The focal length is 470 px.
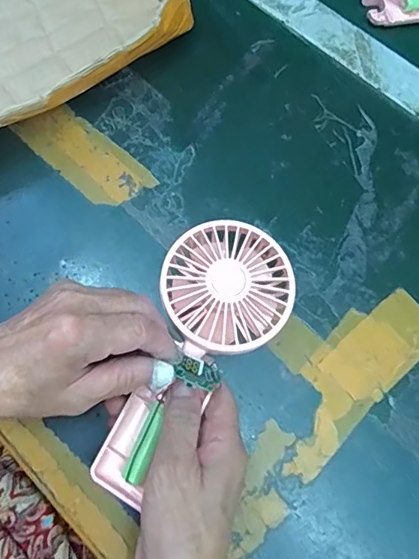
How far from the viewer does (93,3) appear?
1.272 ft

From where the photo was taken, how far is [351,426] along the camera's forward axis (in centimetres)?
34.7

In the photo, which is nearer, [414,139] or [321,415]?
[321,415]

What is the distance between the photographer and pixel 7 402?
25.9 centimetres

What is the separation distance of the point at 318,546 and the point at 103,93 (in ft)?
1.201

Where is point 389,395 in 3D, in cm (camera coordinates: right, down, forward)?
(12.3, 7.7, 35.3)

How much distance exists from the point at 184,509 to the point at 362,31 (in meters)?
0.397

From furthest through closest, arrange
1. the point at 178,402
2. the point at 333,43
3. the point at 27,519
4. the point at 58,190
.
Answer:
the point at 333,43, the point at 58,190, the point at 27,519, the point at 178,402

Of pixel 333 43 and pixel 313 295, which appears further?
pixel 333 43

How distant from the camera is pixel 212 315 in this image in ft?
1.011

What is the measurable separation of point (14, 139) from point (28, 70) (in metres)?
0.062

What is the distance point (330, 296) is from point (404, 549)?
0.161m

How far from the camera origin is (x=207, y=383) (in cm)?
28.9

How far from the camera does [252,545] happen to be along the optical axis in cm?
32.7

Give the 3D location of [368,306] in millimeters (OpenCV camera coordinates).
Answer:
(116, 18, 363)

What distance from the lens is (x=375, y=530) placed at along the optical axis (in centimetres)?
33.7

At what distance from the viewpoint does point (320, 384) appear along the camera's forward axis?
0.350 meters

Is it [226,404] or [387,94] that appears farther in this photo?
[387,94]

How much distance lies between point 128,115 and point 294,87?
14.6 centimetres

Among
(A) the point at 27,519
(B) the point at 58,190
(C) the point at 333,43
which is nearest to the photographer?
(A) the point at 27,519

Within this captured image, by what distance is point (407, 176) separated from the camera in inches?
15.19

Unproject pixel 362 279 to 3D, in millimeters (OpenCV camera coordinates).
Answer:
(114, -2, 367)

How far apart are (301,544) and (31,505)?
0.176 m
